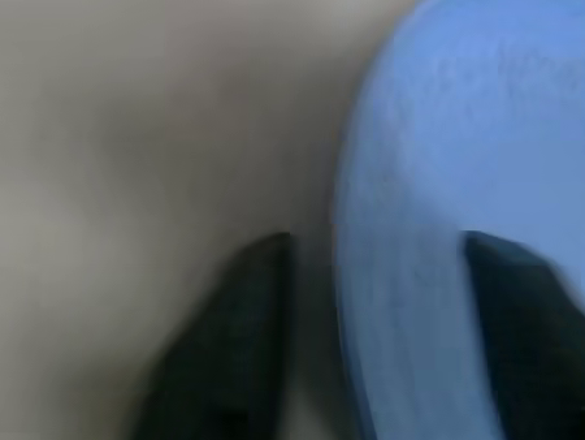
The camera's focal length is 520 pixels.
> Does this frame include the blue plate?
yes
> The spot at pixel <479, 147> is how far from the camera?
~14.2 centimeters
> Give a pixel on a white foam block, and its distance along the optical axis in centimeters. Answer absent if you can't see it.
absent
